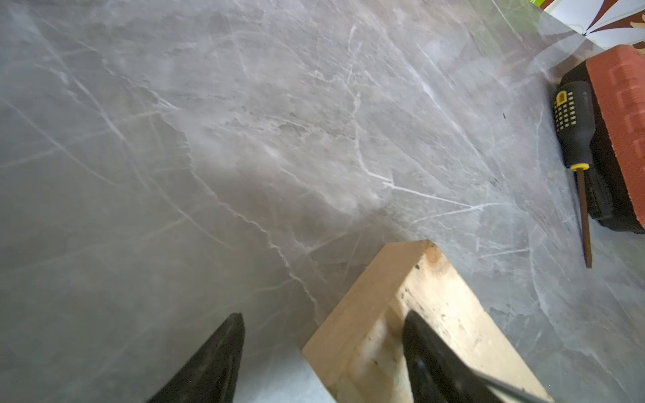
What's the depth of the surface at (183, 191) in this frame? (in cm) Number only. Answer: 11.6
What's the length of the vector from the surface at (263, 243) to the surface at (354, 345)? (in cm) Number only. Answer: 6.4
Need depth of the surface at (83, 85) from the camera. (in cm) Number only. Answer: 11.1
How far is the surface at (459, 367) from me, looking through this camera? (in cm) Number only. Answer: 6.6
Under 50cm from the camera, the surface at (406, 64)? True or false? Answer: True.
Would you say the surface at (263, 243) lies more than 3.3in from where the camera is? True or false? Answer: True.
